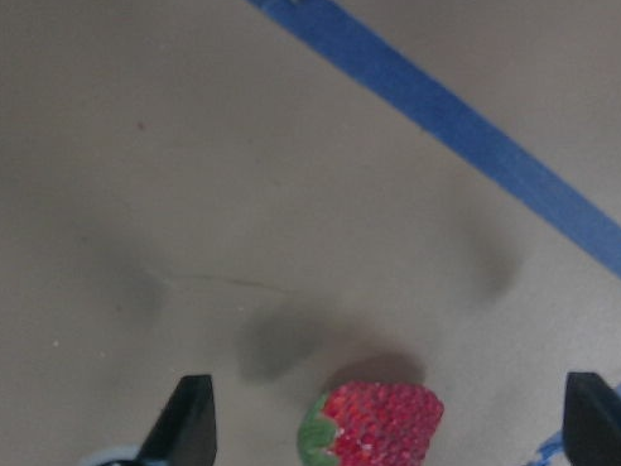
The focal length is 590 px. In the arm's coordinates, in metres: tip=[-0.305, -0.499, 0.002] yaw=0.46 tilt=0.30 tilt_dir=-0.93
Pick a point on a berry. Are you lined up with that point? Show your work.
Berry: at (370, 445)
Spot straight below the gripper: (387, 389)
Error right in the image ≈ -0.006 m
Error up in the image ≈ 0.000 m
Image right, in the arm's axes = (cos(yaw), sin(yaw)) = (cos(0.46), sin(0.46)) = (0.896, 0.444)
Image up, in the arm's axes = (-sin(yaw), cos(yaw)) = (-0.444, 0.896)
Move = error right × image right + error up × image up = -0.006 × (0.896, 0.444) + 0.000 × (-0.444, 0.896) = (-0.005, -0.003) m
New position = tip + move = (-0.305, -0.499) + (-0.005, -0.003) = (-0.310, -0.502) m
Distance to move = √((-0.005)² + (-0.003)²) = 0.006 m
Lined up (within 0.02 m)? 0.006 < 0.02, so yes
